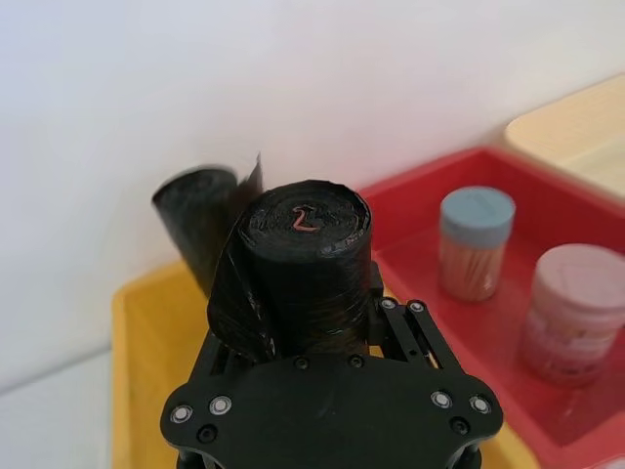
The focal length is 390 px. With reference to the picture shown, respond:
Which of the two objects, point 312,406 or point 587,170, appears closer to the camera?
point 312,406

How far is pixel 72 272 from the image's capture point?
29.6 centimetres

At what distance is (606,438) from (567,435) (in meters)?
0.047

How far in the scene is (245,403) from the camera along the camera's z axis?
0.383 ft

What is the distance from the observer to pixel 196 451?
10.5 centimetres

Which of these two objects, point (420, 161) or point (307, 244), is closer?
point (307, 244)

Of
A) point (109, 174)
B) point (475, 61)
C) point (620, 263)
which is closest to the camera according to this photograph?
point (620, 263)

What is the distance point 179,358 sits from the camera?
29.4 cm

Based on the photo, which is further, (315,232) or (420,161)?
(420,161)

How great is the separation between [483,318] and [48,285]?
33.7 centimetres

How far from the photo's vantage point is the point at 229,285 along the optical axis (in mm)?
129

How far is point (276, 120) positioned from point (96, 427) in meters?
0.260

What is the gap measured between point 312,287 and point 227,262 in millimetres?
29

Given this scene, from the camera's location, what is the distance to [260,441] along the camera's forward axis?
106 mm

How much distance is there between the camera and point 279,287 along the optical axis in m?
0.128

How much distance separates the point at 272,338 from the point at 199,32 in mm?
215

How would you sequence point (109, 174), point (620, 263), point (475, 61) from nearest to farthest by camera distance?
1. point (620, 263)
2. point (109, 174)
3. point (475, 61)

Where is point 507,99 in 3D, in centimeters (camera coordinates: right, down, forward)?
(20.5, -14.4, 39.9)

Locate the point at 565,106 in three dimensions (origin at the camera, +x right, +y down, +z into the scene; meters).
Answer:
(0.276, -0.140, 0.413)

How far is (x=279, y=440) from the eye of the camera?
106 millimetres

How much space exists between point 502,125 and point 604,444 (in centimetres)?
33.1

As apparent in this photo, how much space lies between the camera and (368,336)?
15.6 cm

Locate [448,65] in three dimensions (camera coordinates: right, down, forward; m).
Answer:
(0.126, -0.156, 0.350)
